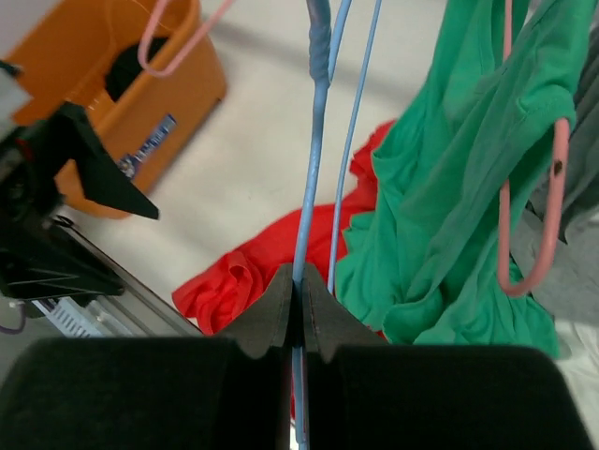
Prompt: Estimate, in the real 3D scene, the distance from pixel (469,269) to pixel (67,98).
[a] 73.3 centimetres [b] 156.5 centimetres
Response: [a] 73.3 centimetres

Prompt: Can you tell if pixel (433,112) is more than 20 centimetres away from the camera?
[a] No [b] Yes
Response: [b] Yes

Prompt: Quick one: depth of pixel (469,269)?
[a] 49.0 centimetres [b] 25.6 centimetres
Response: [b] 25.6 centimetres

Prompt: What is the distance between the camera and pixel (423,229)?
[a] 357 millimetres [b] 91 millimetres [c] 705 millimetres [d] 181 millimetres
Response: [a] 357 millimetres

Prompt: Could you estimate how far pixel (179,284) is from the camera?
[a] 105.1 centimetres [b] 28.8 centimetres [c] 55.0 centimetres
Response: [c] 55.0 centimetres

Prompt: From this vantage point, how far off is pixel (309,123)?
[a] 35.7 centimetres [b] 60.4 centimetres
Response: [b] 60.4 centimetres

